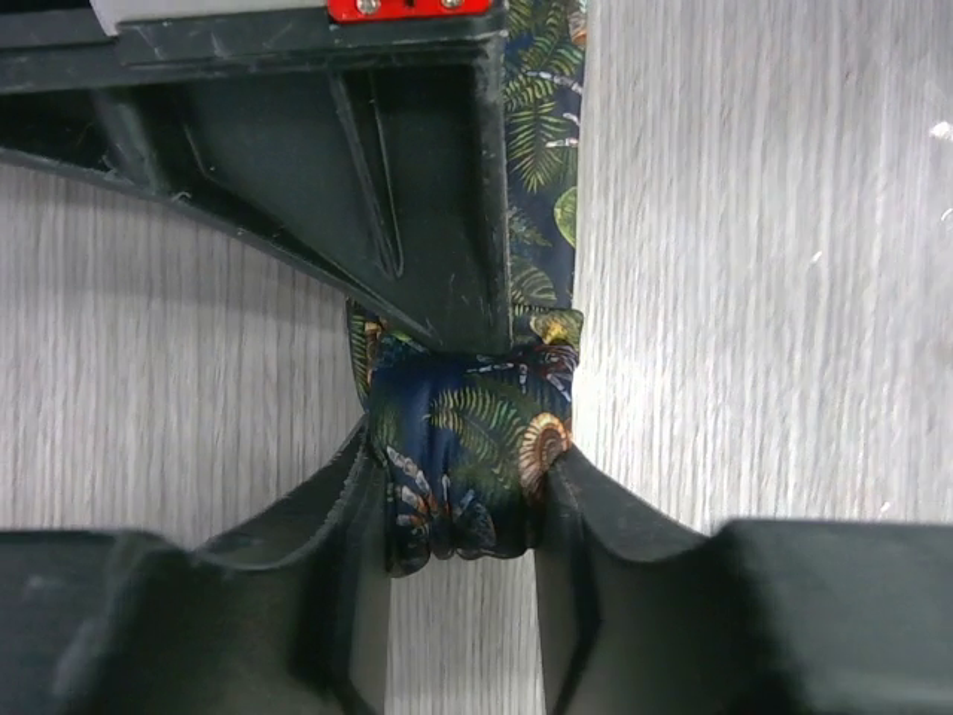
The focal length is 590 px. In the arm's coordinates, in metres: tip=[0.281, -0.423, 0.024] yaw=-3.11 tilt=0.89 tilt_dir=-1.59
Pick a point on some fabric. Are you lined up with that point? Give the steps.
Fabric: pixel (468, 431)
Going straight down, the gripper lands at: (464, 432)
Offset right in the picture ≈ -0.001 m
Offset up in the picture ≈ 0.003 m
Picture right, in the arm's axes = (cos(yaw), sin(yaw)) = (cos(-3.11), sin(-3.11)) = (-1.000, -0.032)
Picture up, in the arm's axes = (-sin(yaw), cos(yaw)) = (0.032, -1.000)
Move = offset right * picture right + offset up * picture up = -0.001 * (-1.000, -0.032) + 0.003 * (0.032, -1.000) = (0.001, -0.003) m
Goal = tip + move = (0.281, -0.423) + (0.001, -0.003) = (0.282, -0.426) m
Length of the move = sqrt(0.001^2 + (-0.003)^2) = 0.003 m
Lined up (within 0.02 m)? 0.003 < 0.02, so yes
